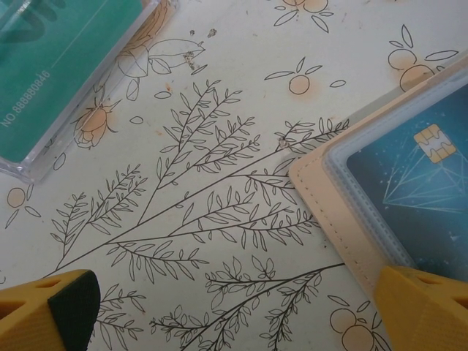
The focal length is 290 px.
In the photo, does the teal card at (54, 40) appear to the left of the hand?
Yep
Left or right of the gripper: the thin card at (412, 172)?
Right
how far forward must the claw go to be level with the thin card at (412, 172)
About 17mm
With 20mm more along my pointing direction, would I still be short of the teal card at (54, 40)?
Yep
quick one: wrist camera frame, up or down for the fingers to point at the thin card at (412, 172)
Up
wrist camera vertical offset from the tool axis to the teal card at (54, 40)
72mm up
